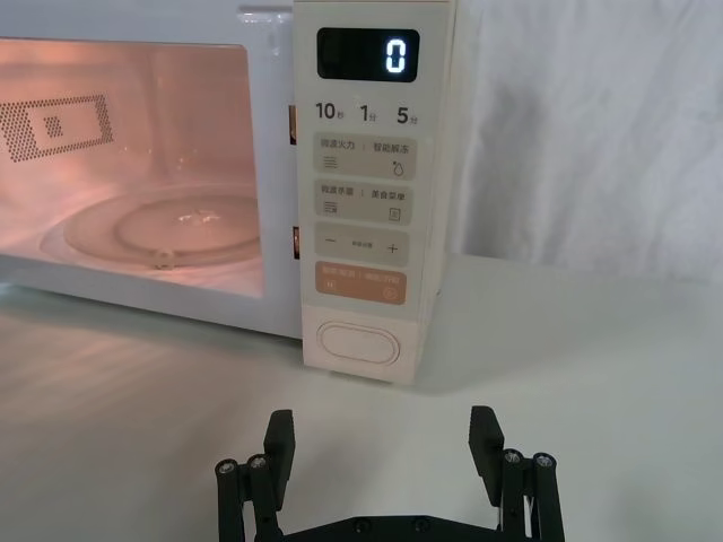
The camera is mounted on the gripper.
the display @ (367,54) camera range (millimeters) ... 224
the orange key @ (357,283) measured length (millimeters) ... 59
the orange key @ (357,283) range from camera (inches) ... 11.1
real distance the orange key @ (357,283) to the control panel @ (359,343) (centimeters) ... 4.6
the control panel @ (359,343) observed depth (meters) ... 0.303
